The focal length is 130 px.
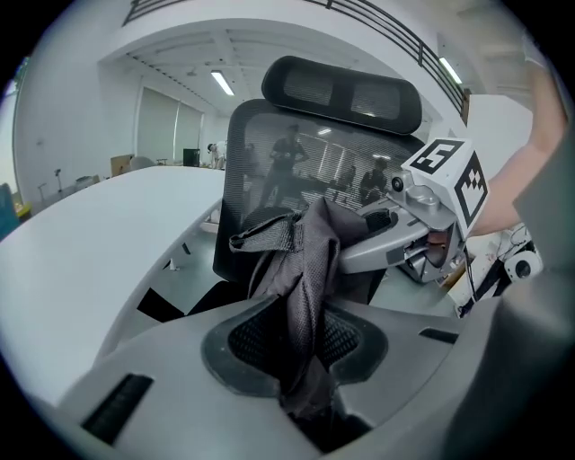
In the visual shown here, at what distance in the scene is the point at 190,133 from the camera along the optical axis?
3.426 meters

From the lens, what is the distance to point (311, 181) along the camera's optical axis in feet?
1.026

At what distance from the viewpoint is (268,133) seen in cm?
29.0

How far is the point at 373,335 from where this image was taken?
0.044 m

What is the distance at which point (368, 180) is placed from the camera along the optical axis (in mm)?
291

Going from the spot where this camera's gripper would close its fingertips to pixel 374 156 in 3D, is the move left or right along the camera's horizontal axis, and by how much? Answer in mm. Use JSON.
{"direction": "right", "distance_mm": 199}

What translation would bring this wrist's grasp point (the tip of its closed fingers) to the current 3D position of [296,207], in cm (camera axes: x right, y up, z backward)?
(1.2, 10.8, -21.7)

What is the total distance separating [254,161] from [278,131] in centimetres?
9.5

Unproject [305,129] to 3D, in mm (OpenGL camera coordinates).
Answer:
(44, 242, -284)

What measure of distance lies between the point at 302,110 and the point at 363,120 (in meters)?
0.146

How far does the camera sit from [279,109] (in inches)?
10.64

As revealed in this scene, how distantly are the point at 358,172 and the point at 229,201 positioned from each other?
1.064 feet

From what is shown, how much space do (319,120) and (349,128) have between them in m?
0.076

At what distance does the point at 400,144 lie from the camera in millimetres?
237

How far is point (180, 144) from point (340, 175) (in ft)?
17.243

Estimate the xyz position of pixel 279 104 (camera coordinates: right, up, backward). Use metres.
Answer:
(-0.019, 0.301, -0.258)

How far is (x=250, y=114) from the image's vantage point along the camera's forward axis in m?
0.274

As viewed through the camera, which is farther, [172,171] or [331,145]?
[172,171]

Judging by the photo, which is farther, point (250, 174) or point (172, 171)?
point (172, 171)

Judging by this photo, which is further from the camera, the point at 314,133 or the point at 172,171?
the point at 172,171

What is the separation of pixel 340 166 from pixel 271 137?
0.180 m

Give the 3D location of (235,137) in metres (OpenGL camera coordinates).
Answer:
(-0.130, 0.230, -0.290)

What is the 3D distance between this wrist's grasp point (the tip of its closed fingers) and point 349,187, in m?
0.289

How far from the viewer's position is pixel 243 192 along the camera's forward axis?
0.321 metres
